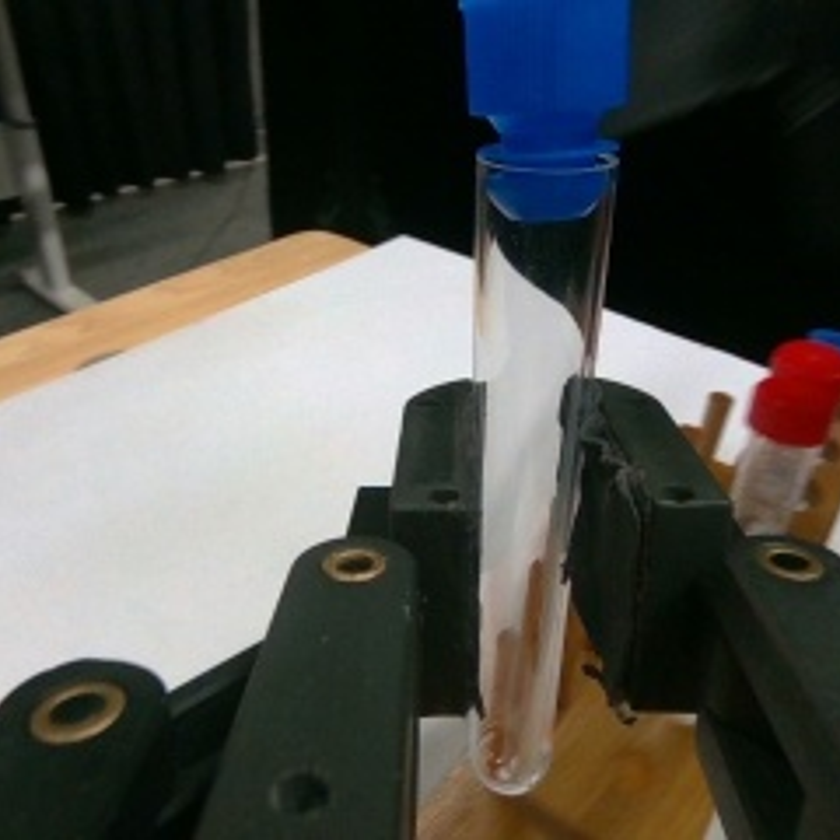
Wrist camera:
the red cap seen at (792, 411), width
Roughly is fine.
Around 20mm

